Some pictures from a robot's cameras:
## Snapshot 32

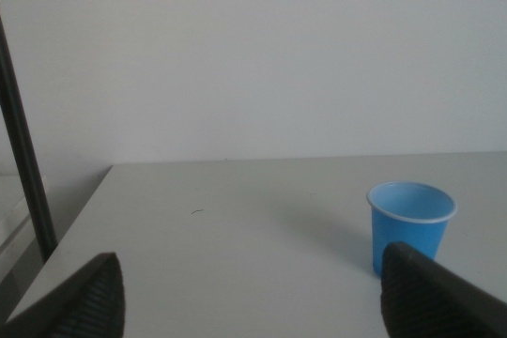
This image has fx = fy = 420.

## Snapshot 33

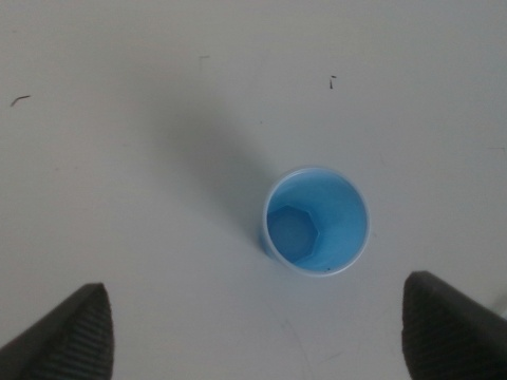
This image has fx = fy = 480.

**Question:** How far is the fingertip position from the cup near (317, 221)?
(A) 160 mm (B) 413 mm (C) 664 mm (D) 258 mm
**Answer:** D

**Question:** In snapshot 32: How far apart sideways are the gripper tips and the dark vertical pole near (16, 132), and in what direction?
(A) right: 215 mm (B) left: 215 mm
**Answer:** B

